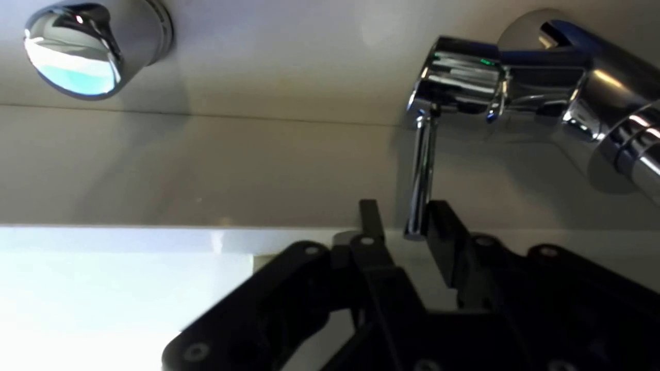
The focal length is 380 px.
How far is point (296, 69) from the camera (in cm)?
23.5
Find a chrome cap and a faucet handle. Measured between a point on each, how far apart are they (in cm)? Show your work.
Chrome cap: pixel (75, 52), depth ≈ 16.3 cm
Faucet handle: pixel (424, 164), depth ≈ 17.4 cm
Offset across the image ≈ 16.0 cm
Depth offset = 17.4 - 16.3 = 1.1 cm
Total distance = √(offset across the image² + depth offset²) = √(16.0² + 1.1²) = 16.0 cm
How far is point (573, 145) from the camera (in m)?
0.175
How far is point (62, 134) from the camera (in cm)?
22.0
